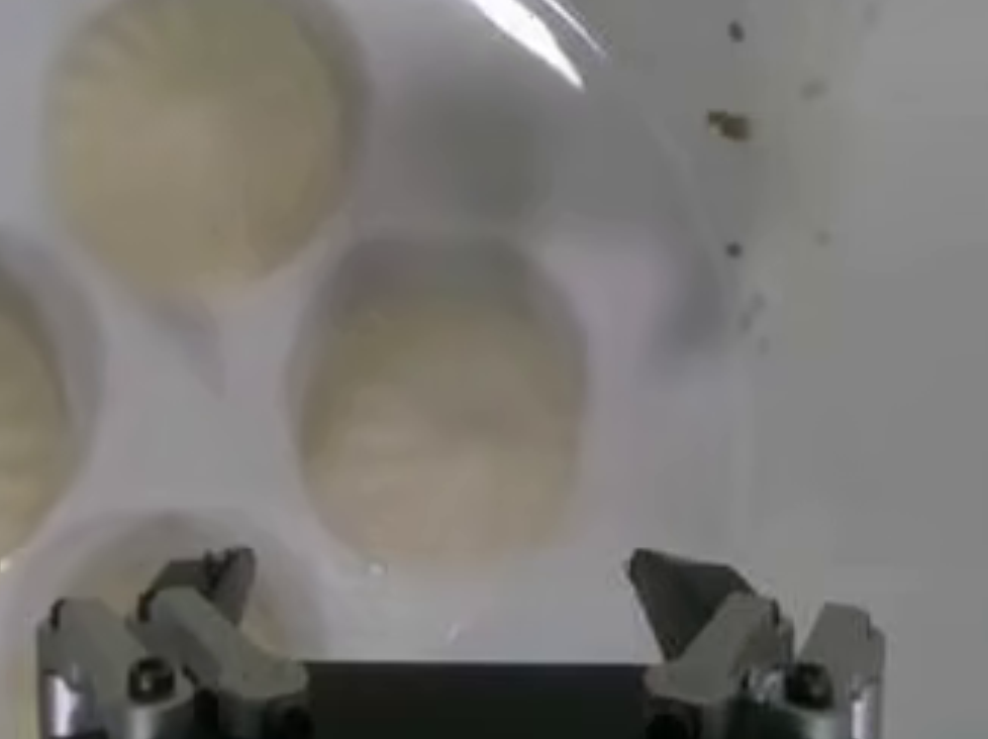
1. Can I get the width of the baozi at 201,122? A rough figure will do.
Probably around 9 cm.
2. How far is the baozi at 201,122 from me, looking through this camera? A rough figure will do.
Somewhere near 28 cm.
